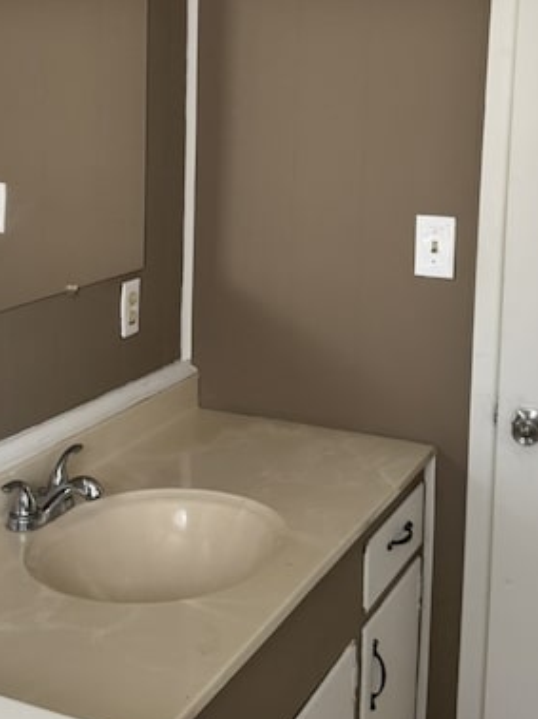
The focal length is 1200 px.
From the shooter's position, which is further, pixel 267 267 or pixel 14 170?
pixel 267 267

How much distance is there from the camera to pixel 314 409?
2563 millimetres

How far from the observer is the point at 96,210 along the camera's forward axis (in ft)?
7.35

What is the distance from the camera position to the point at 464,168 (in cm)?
233

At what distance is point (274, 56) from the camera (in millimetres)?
2439

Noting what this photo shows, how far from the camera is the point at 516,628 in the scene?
97.3 inches

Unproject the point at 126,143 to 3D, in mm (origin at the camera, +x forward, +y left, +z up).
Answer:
(2319, 280, 423)

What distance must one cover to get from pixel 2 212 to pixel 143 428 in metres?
0.62

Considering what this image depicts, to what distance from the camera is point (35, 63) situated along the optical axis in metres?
2.01

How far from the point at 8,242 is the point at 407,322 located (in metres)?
0.86

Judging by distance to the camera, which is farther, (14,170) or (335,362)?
(335,362)

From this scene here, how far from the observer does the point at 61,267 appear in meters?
2.14

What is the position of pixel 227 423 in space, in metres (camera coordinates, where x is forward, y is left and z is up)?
(2.56, 0.09, -0.13)

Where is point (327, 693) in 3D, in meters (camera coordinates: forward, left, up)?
(1.97, -0.09, -0.52)

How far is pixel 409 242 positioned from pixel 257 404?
0.49m

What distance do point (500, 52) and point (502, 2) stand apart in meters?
0.09

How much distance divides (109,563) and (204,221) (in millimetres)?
837

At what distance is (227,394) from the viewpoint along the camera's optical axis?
264 centimetres

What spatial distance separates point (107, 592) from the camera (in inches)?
79.8

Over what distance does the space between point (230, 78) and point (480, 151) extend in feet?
1.80
